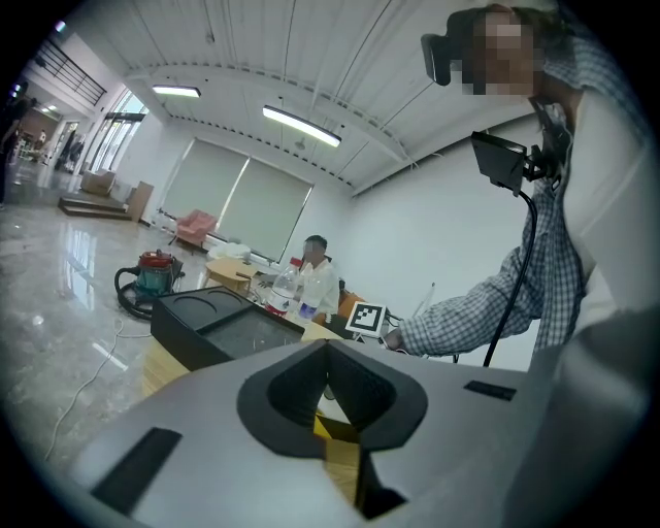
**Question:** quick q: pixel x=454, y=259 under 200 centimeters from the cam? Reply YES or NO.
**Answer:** YES

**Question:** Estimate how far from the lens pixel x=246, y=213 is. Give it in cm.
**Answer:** 338

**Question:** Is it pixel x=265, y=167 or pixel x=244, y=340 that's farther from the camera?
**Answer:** pixel x=265, y=167

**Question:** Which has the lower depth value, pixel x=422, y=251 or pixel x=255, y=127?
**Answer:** pixel x=422, y=251

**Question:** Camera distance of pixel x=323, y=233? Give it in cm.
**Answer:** 383

